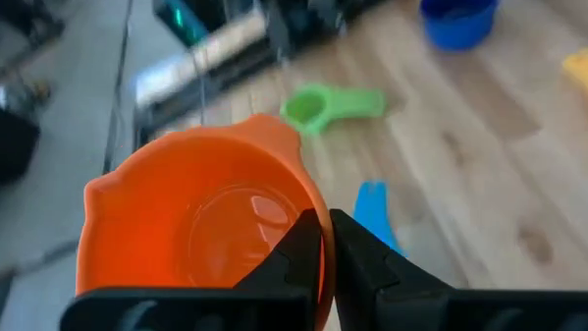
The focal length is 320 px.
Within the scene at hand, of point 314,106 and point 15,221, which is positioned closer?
point 314,106

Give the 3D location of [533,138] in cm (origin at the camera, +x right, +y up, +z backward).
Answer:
(24.6, 2.7, -32.0)

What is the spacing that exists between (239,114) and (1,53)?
5317mm

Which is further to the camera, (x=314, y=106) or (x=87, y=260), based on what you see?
(x=314, y=106)

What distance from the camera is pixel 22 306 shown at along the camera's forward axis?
2.04 m

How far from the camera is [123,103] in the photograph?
2.69 m

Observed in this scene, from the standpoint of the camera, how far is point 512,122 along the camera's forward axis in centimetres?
33.7

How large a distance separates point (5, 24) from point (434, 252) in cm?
573.4

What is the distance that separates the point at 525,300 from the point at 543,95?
1.300 ft

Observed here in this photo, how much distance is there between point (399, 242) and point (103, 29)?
4.49 meters

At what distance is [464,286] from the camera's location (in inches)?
11.38

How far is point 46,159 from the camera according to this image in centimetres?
287.7

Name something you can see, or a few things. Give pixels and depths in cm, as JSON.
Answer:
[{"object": "orange cup", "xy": [202, 229], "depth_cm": 13.6}]

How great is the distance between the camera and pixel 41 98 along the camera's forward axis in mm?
3638

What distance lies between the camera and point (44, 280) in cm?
206.6

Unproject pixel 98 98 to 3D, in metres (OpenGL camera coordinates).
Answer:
(-1.816, 0.621, -2.960)

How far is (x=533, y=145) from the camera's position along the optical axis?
31.7 cm

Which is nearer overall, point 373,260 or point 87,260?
point 373,260
